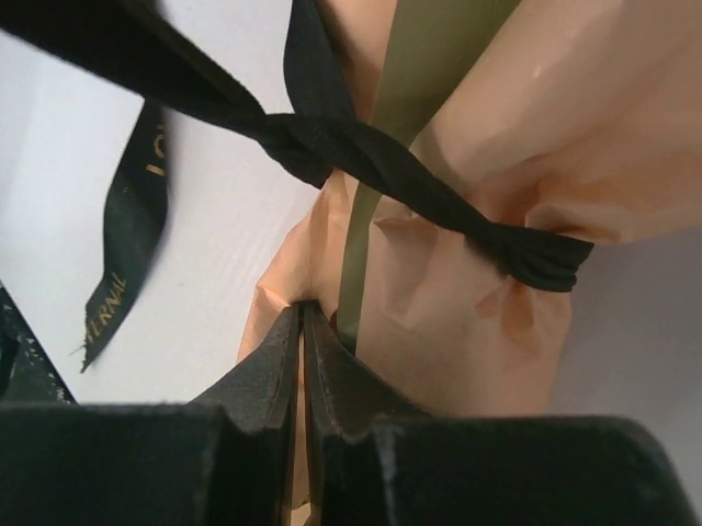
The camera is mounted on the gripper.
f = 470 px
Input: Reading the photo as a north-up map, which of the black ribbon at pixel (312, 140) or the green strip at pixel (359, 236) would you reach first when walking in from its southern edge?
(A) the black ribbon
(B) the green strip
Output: (B) the green strip
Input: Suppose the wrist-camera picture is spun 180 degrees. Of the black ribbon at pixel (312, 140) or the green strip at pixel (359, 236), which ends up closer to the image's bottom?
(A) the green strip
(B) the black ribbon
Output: (B) the black ribbon
